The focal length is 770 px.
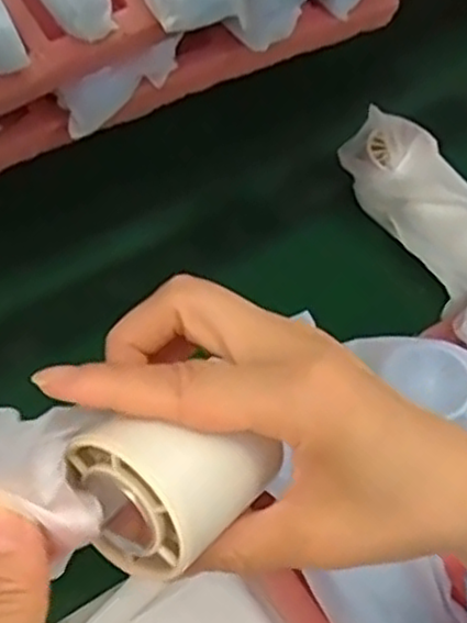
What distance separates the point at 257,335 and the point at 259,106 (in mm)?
480

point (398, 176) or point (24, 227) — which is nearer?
point (398, 176)

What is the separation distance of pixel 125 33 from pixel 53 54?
0.187 feet

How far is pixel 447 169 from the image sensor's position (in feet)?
1.938

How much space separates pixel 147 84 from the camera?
2.095ft

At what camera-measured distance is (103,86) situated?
60.7 centimetres

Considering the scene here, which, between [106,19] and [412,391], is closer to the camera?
[412,391]

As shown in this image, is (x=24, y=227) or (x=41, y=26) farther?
(x=24, y=227)

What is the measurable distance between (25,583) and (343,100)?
630mm

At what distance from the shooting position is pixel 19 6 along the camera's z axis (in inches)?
22.63

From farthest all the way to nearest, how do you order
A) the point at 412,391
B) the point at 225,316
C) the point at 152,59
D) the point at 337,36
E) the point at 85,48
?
1. the point at 337,36
2. the point at 152,59
3. the point at 85,48
4. the point at 412,391
5. the point at 225,316

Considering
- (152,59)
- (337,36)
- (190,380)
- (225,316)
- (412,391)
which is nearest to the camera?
(190,380)

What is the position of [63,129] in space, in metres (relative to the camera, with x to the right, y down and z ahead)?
(-0.134, -0.142, 0.618)

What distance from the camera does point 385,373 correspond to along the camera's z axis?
463 mm

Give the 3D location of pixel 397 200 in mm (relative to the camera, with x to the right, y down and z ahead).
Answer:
(124, -83, 597)

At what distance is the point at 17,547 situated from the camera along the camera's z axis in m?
0.202

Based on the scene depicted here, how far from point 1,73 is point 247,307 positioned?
0.377 metres

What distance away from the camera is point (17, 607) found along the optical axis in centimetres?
19.3

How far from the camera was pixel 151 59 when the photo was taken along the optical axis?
2.068 ft

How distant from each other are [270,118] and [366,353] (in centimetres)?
30.5

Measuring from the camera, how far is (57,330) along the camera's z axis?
2.574ft

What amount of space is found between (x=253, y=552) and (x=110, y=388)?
7.5 cm

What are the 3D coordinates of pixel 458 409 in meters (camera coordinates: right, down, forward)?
(0.130, 0.057, 0.446)
